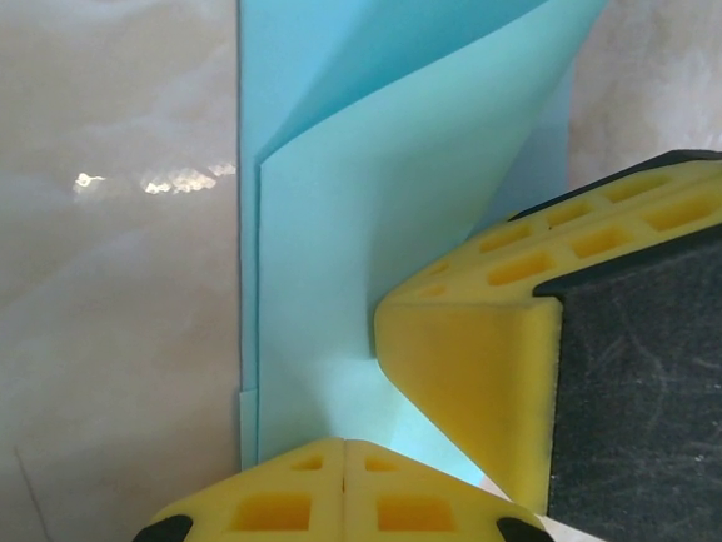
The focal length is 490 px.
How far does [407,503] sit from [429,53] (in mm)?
80

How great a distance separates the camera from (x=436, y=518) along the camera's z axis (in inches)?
2.81

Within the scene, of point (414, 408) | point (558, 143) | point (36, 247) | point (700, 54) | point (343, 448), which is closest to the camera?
point (36, 247)

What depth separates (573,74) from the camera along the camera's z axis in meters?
0.13

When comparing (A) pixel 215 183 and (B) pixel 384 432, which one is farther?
(B) pixel 384 432

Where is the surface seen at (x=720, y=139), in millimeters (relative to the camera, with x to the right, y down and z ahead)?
(146, -53, 206)

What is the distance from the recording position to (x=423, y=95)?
3.79 inches

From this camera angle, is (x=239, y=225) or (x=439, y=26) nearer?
(x=239, y=225)

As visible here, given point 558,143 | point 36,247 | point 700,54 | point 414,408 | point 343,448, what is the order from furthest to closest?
point 700,54 → point 558,143 → point 414,408 → point 343,448 → point 36,247

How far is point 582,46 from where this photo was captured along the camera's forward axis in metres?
0.13

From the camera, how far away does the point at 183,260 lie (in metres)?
0.07

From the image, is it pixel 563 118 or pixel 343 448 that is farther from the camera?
pixel 563 118

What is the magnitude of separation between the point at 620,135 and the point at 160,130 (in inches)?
5.38

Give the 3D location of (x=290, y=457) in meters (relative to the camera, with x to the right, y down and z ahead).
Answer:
(-0.012, 0.031, 0.081)

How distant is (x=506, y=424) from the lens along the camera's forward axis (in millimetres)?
66

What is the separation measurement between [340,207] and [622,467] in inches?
2.25

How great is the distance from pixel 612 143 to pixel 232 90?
0.12m

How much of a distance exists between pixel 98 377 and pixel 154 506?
24 millimetres

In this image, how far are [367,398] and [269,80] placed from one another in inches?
2.37

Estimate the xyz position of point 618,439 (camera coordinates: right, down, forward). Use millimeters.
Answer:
(32, 21, 61)

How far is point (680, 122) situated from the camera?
0.18 metres

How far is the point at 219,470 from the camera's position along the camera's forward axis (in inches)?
3.17

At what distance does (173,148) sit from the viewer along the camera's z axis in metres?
0.07
